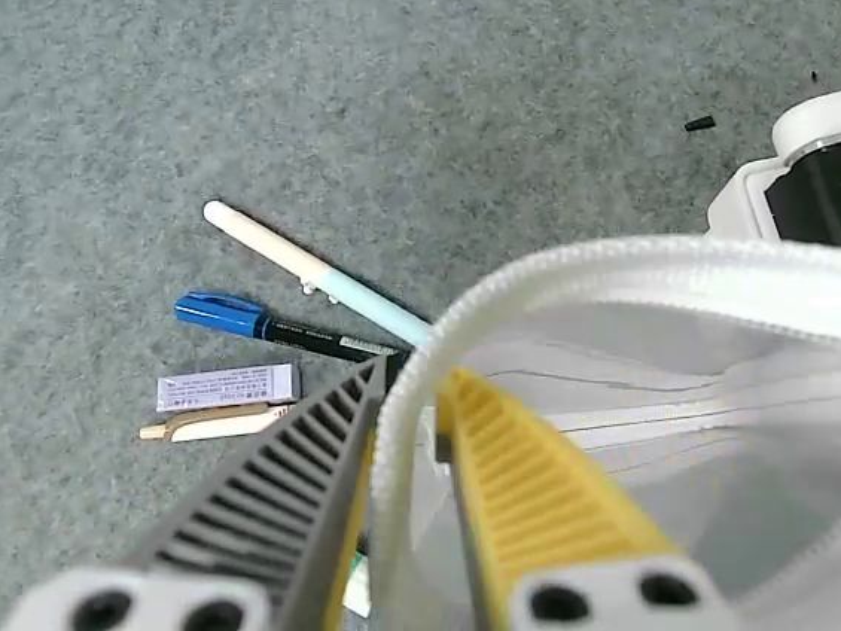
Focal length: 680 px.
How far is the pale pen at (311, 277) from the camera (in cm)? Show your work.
True size ≈ 1.6 cm
Edge pixels: (303, 292), (321, 261)
Apparent size = √((321 − 303)² + (292 − 261)²) = 36 px
Distance = focal length × true size / apparent size = 680 × 1.6 / 36 = 30.2 cm
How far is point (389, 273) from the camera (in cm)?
30.7
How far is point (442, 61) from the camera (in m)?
0.33
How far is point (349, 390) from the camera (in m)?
0.12
